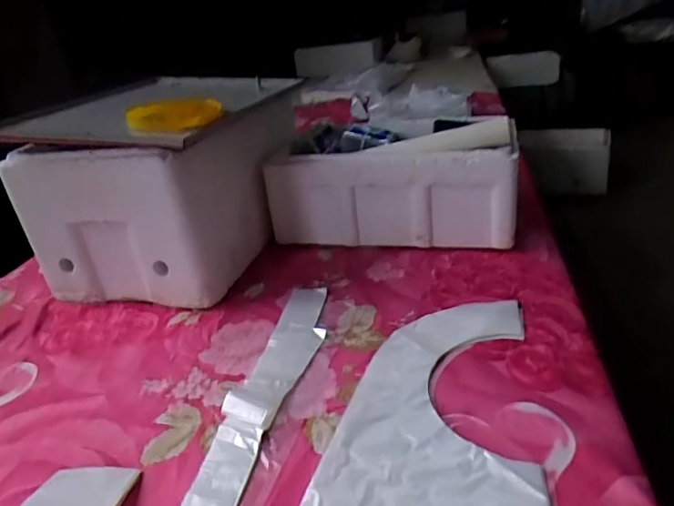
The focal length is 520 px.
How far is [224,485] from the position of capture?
46.7 centimetres

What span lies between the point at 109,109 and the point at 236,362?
45.3 centimetres

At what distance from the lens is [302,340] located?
63.5 cm

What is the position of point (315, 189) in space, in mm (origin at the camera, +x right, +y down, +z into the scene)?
(-33, -99, 811)

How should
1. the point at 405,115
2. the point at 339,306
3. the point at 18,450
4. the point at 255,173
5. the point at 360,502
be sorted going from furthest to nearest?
the point at 405,115
the point at 255,173
the point at 339,306
the point at 18,450
the point at 360,502

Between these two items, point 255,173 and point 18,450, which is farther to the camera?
point 255,173

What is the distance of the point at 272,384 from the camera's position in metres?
0.568

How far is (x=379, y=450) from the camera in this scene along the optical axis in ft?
1.580

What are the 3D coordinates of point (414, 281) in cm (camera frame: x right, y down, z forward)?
(11.0, 4.1, 73.6)

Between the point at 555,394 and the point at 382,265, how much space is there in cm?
33.2

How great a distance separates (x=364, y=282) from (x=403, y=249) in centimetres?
11.3

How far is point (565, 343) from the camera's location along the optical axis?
0.597 meters

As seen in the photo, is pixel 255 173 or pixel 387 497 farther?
pixel 255 173

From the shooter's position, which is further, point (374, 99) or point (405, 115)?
point (374, 99)

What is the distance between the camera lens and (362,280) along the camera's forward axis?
0.755 metres

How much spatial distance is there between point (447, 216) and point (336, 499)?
512 millimetres

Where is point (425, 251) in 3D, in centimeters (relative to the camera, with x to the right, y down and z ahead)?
(13.7, -0.2, 79.9)

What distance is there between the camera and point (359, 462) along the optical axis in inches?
18.61

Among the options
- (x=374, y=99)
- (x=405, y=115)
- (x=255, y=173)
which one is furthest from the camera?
(x=374, y=99)

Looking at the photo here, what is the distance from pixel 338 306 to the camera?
69.6cm

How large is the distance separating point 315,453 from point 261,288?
322mm

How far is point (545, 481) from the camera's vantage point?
0.431m

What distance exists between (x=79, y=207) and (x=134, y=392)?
0.263 meters
